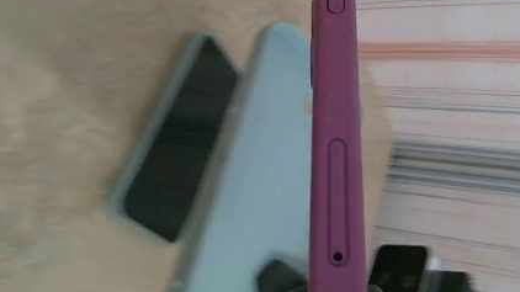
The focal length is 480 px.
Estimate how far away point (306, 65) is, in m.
0.238
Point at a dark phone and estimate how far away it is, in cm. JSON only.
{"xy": [162, 192], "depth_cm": 32.8}
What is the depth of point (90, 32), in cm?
27.5
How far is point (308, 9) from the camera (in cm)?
52.0
